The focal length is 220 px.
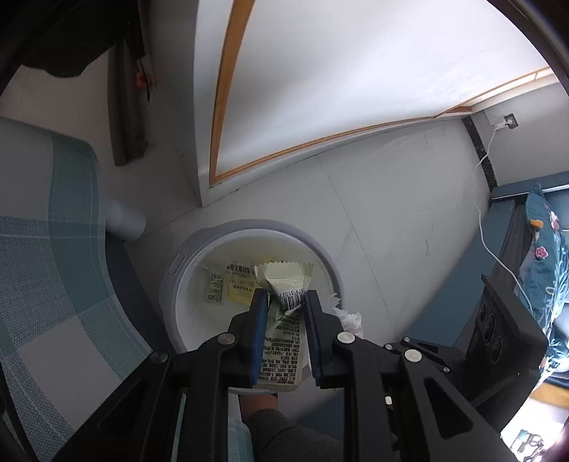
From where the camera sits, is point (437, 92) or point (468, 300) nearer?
point (437, 92)

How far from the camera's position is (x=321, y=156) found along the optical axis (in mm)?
498

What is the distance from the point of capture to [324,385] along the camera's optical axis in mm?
61

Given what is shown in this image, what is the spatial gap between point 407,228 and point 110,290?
681mm

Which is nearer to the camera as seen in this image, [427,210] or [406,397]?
[406,397]

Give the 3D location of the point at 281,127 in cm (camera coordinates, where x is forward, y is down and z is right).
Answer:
(24.9, -12.6, -0.3)

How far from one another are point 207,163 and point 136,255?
269 mm

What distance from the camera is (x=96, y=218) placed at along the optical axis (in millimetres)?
163

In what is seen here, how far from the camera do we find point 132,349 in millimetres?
148

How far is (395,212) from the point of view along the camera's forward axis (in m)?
0.568

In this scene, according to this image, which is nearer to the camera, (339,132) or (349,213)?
(339,132)

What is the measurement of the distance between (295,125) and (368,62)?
12.6cm

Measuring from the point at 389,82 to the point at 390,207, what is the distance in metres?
0.401

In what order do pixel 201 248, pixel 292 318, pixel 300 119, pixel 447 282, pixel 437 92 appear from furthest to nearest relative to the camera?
pixel 447 282, pixel 437 92, pixel 300 119, pixel 201 248, pixel 292 318

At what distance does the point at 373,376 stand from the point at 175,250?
41.1cm

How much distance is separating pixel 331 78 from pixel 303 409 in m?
0.621

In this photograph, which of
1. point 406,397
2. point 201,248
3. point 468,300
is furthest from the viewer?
point 468,300

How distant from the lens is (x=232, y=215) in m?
0.423

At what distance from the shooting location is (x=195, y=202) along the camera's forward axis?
41.3 cm

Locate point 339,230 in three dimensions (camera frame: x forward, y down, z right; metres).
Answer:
(0.495, -0.003, 0.126)

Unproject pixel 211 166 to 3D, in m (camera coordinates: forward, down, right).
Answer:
(0.251, -0.078, -0.088)

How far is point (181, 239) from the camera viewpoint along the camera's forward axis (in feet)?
1.295

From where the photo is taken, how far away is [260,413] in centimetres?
25.9
